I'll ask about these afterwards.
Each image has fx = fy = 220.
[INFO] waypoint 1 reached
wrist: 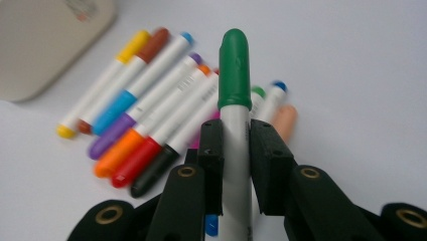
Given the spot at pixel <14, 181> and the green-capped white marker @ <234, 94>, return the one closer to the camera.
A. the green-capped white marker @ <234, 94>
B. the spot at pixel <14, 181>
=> A
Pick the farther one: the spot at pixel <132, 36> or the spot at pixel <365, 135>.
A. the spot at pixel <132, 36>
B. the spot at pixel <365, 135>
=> A
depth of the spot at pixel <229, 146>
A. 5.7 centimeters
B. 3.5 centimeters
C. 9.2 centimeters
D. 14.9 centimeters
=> C
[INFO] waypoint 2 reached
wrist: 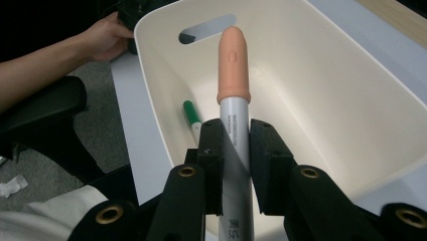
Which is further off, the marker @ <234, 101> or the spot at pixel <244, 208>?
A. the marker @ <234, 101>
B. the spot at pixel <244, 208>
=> A
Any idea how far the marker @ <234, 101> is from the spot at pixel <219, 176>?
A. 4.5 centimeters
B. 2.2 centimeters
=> A
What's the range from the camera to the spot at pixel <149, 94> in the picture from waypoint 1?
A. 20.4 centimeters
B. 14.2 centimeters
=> A
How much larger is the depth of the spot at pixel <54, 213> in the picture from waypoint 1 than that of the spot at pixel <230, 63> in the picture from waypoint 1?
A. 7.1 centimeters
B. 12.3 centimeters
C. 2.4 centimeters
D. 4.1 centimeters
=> A
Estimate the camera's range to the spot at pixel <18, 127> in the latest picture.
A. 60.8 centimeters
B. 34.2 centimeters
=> B
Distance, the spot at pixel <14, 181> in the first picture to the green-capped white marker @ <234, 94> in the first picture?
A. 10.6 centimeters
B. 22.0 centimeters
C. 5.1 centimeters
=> B
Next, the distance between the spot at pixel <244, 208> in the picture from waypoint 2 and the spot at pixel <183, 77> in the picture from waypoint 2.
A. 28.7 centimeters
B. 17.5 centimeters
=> A
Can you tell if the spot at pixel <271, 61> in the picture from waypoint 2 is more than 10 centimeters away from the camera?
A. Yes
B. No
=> A
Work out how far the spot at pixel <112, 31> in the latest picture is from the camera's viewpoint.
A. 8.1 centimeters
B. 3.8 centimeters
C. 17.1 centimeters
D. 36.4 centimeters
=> D
